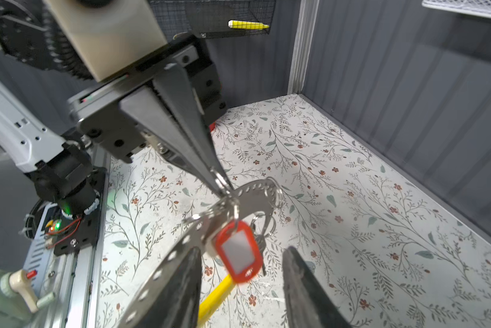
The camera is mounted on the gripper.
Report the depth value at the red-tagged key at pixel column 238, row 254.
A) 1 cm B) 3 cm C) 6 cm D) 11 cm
D) 11 cm
